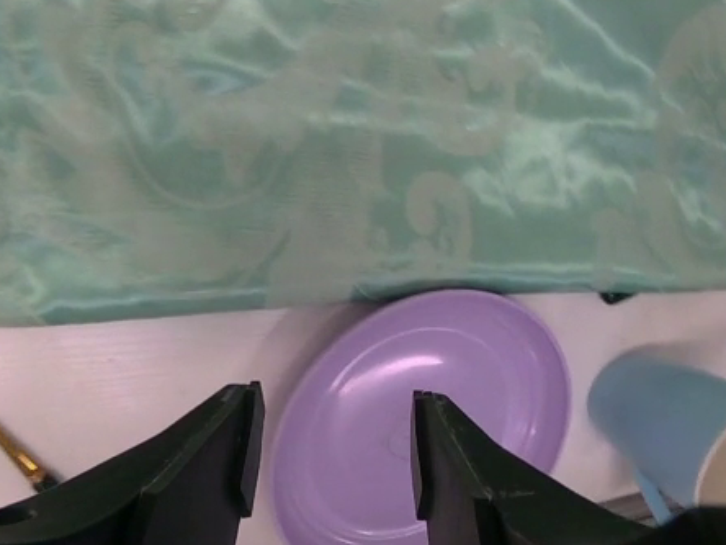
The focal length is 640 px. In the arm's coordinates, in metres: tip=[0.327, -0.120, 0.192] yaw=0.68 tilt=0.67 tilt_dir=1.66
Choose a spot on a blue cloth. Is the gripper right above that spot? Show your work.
Blue cloth: at (182, 121)
Going straight down, the gripper lands at: (197, 252)
Offset right in the image ≈ -0.002 m
Offset up in the image ≈ 0.058 m
Image right, in the arm's axes = (cos(yaw), sin(yaw)) = (cos(0.68), sin(0.68)) = (0.778, 0.629)
Image up, in the arm's axes = (-sin(yaw), cos(yaw)) = (-0.629, 0.778)
Move = offset right × image right + offset up × image up = -0.002 × (0.778, 0.629) + 0.058 × (-0.629, 0.778) = (-0.038, 0.044) m
Target = tip + move = (0.327, -0.120) + (-0.038, 0.044) = (0.289, -0.076) m
Distance to move = √((-0.038)² + 0.044²) = 0.058 m
Lined up (within 0.02 m)? 0.058 ≥ 0.02, so no
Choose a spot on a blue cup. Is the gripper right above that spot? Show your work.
Blue cup: at (705, 441)
Going straight down, the gripper lands at: (197, 252)
Offset right in the image ≈ 0.256 m
Offset up in the image ≈ -0.112 m
Image right, in the arm's axes = (cos(yaw), sin(yaw)) = (cos(0.68), sin(0.68)) = (0.778, 0.629)
Image up, in the arm's axes = (-sin(yaw), cos(yaw)) = (-0.629, 0.778)
Move = offset right × image right + offset up × image up = 0.256 × (0.778, 0.629) + (-0.112) × (-0.629, 0.778) = (0.270, 0.074) m
Target = tip + move = (0.327, -0.120) + (0.270, 0.074) = (0.597, -0.046) m
Distance to move = √(0.270² + 0.074²) = 0.280 m
Lined up (within 0.02 m)? 0.280 ≥ 0.02, so no
